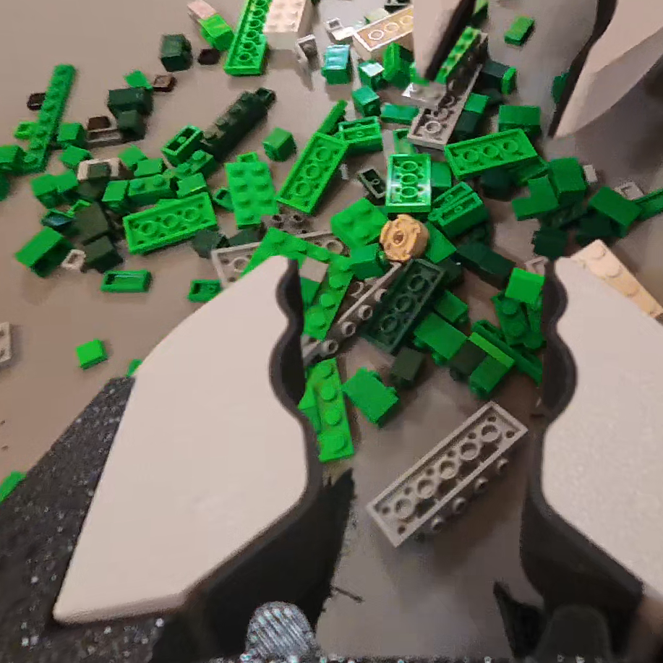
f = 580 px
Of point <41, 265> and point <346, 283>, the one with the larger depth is point <41, 265>.
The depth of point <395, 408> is 0.177 m.
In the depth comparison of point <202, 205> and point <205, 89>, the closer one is point <202, 205>.
